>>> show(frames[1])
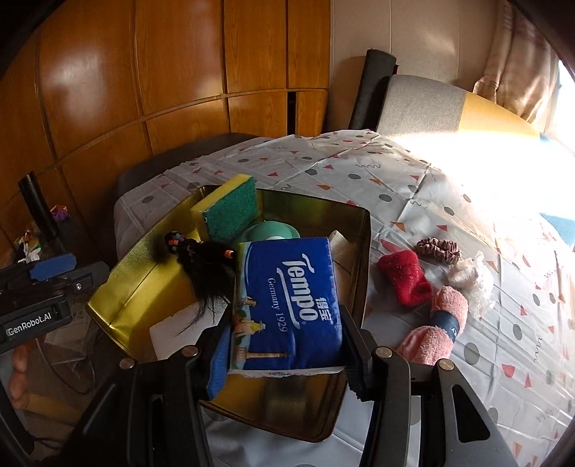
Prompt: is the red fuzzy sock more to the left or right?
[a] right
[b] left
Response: [a] right

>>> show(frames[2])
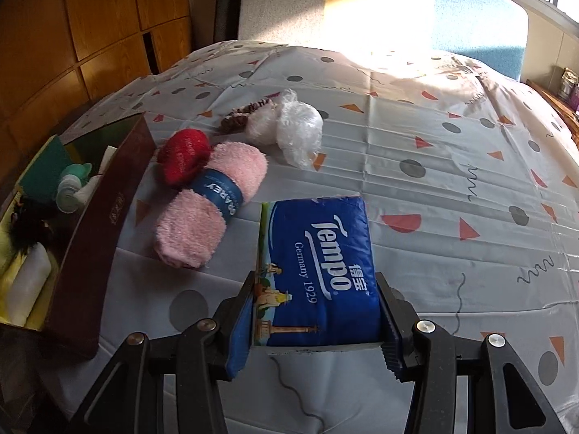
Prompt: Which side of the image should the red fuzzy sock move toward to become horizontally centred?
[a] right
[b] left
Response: [a] right

